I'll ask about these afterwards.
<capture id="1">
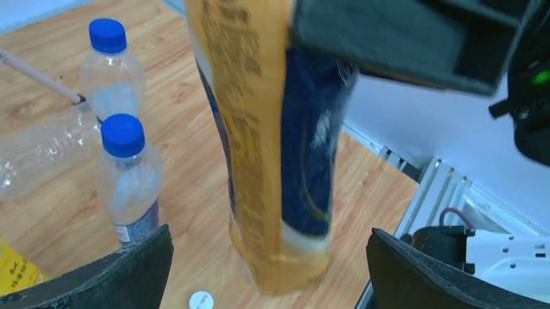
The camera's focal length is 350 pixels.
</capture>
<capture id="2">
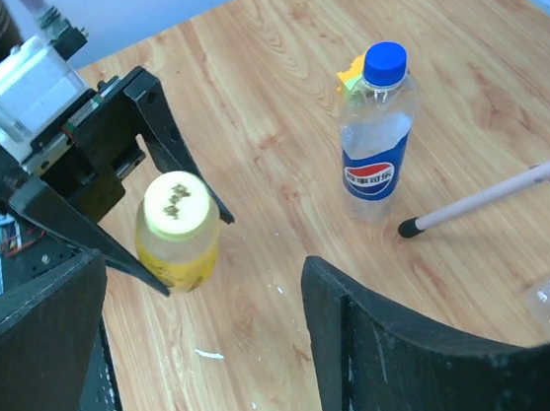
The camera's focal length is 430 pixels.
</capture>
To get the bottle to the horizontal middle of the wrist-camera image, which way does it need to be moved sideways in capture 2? left
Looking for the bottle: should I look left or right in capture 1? left
